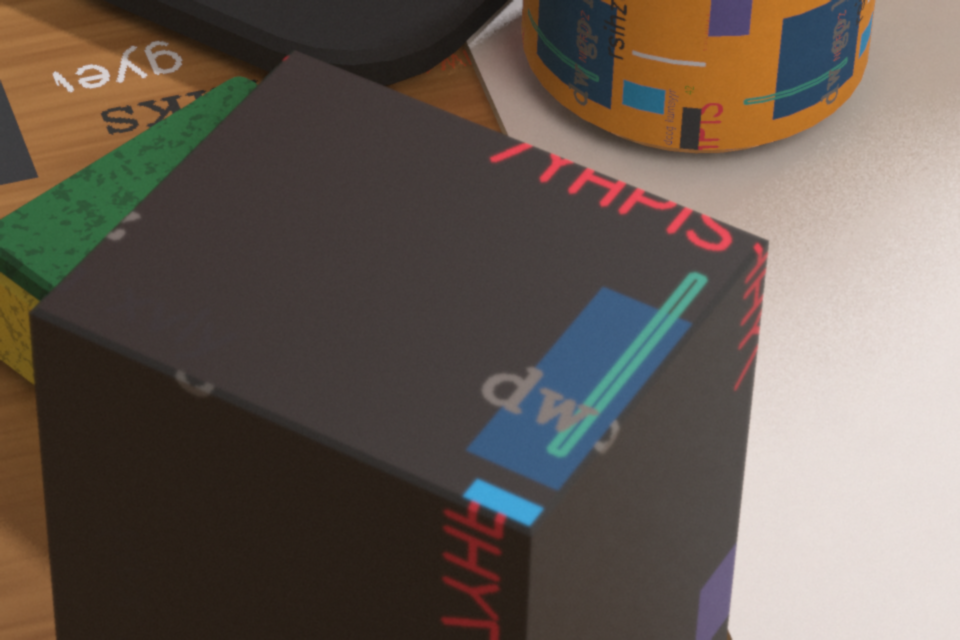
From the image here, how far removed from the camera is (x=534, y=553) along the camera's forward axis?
1.472 ft

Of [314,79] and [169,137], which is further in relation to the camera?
[169,137]

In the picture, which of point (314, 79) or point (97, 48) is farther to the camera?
point (97, 48)

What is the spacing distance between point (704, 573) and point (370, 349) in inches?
2.96

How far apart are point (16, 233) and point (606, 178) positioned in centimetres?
17.7

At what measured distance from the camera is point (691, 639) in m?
0.524

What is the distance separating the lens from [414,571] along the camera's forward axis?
1.516 ft

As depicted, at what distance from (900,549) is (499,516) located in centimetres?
19.3

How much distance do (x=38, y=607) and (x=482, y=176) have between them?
6.28 inches

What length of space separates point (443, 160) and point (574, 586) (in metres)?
0.065

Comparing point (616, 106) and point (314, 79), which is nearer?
point (314, 79)

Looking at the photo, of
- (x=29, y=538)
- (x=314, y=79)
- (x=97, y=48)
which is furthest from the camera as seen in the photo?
(x=97, y=48)

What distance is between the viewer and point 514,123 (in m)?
0.706

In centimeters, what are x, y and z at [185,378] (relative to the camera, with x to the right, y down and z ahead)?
(-3.8, 0.7, 46.4)

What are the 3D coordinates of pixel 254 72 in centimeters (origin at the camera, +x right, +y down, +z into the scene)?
(-4.5, -4.9, 72.0)

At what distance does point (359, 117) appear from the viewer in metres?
0.501

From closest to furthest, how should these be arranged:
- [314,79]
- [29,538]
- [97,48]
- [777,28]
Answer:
[314,79] → [29,538] → [777,28] → [97,48]

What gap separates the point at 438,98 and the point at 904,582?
152 mm

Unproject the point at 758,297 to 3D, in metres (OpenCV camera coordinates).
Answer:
(0.038, -0.003, 0.491)

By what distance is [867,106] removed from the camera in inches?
28.06

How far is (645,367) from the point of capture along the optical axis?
1.530 ft

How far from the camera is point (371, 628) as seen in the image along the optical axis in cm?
47.4

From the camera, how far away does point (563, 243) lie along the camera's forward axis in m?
0.483
